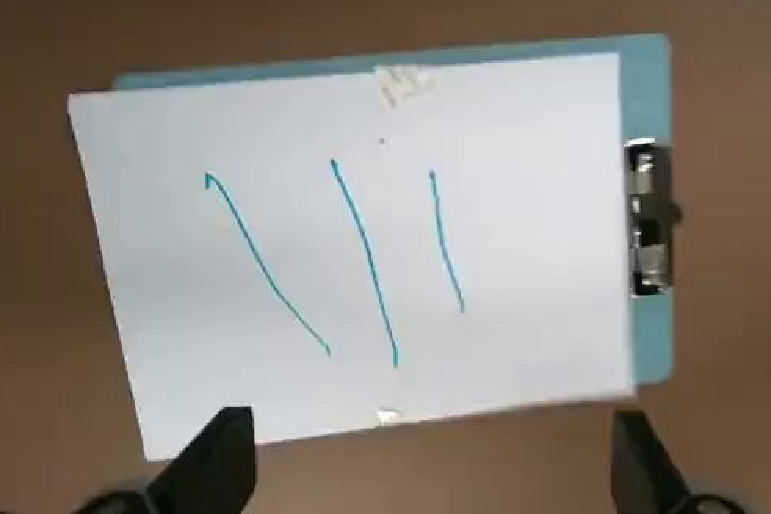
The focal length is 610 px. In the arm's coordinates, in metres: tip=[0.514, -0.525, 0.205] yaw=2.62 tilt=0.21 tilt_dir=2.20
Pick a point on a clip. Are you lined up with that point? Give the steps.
Clip: at (647, 218)
Spot straight below the gripper: (393, 236)
Offset right in the picture ≈ 0.156 m
Offset up in the picture ≈ 0.003 m
Picture right, in the arm's axes = (cos(yaw), sin(yaw)) = (cos(2.62), sin(2.62)) = (-0.867, 0.498)
Picture up, in the arm's axes = (-sin(yaw), cos(yaw)) = (-0.498, -0.867)
Move = offset right * picture right + offset up * picture up = 0.156 * (-0.867, 0.498) + 0.003 * (-0.498, -0.867) = (-0.137, 0.075) m
New position = tip + move = (0.514, -0.525) + (-0.137, 0.075) = (0.377, -0.450) m
Length of the move = sqrt((-0.137)^2 + 0.075^2) = 0.156 m
Lined up (within 0.02 m)? 0.156 >= 0.02, so no
